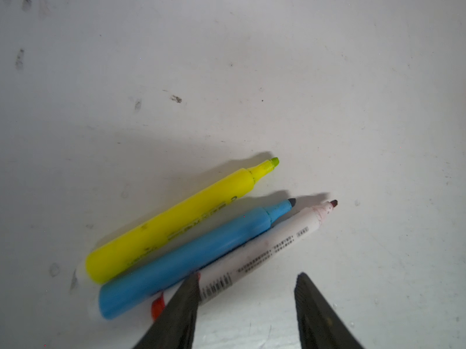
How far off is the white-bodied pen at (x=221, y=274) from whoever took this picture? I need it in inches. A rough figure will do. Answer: Depth: 4 in.
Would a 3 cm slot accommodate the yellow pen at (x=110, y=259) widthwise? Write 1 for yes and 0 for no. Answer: 1
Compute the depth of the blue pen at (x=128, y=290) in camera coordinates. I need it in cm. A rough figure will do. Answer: Depth: 9 cm.
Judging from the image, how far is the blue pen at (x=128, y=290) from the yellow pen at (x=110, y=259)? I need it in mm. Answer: approx 16 mm
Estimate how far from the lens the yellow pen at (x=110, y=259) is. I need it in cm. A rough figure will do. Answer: Its depth is about 10 cm.
